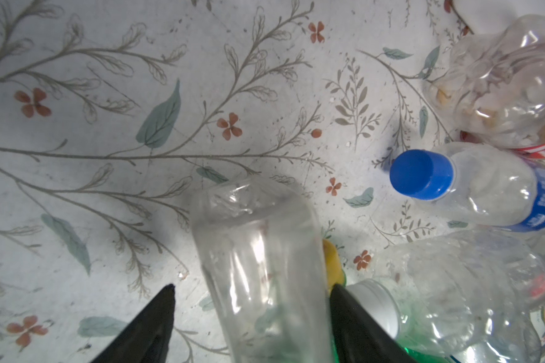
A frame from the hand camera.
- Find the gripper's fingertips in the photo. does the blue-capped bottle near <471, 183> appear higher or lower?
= higher
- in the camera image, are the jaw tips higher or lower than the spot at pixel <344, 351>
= higher
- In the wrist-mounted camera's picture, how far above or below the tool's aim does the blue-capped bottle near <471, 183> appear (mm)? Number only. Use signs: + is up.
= 27
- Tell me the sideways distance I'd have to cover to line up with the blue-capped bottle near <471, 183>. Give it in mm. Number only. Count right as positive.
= 141
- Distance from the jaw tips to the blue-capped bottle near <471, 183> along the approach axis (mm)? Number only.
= 53
